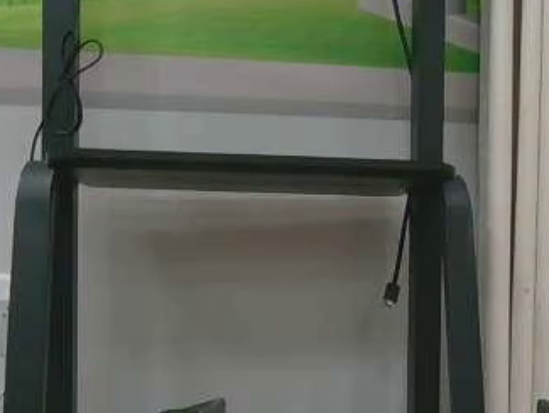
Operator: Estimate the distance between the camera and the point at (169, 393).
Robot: 106.9 centimetres
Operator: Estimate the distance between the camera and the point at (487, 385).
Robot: 95.2 centimetres
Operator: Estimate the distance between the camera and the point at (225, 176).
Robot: 85.3 centimetres
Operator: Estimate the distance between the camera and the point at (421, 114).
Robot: 99.7 centimetres
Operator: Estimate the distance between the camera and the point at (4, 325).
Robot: 104.5 centimetres
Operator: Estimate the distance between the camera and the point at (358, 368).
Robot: 108.3 centimetres
